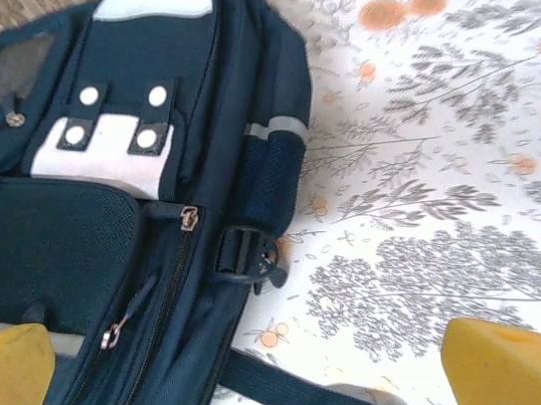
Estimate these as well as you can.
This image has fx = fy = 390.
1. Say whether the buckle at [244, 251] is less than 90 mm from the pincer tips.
no
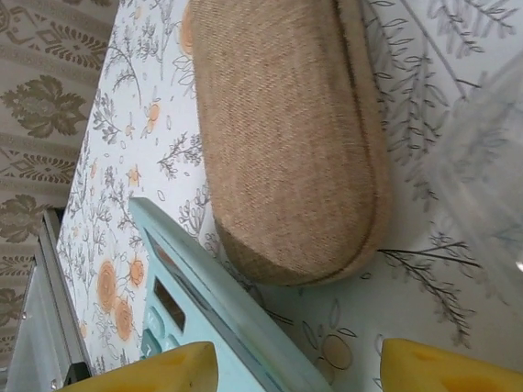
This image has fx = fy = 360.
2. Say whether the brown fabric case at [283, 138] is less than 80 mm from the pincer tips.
yes
